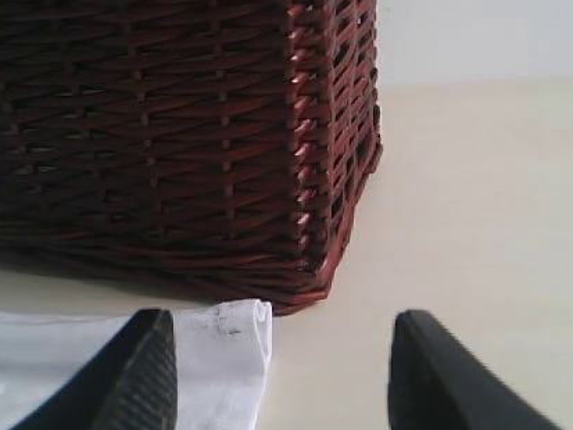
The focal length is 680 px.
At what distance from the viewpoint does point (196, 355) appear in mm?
386

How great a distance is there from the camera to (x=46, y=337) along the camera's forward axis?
1.282ft

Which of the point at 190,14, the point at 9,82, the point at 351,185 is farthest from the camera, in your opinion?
the point at 351,185

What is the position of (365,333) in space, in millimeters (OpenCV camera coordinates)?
(45, 67, 395)

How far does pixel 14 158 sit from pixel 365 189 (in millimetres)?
251

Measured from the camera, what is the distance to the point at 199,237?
40.8 cm

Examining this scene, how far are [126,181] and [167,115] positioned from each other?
0.186 feet

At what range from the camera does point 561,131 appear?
585 millimetres

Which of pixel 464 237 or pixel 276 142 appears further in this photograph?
pixel 464 237

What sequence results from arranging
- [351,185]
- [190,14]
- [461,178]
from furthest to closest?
[461,178] → [351,185] → [190,14]

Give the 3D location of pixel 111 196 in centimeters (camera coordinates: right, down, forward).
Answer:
(-10.5, -1.1, 40.9)

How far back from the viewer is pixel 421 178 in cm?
53.3

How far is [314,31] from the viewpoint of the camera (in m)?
0.329

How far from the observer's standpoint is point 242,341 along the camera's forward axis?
395 mm

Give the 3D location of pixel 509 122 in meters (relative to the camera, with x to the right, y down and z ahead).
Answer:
(0.197, -0.082, 0.602)

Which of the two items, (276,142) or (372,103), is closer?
(276,142)

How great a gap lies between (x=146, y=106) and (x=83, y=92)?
0.120 ft

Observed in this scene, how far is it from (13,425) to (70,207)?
0.437 feet

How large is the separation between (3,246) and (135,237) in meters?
0.103

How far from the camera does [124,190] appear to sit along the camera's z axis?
0.404 metres

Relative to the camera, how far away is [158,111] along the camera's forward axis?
36.3 centimetres

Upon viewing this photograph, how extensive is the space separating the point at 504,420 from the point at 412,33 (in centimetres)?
61.4
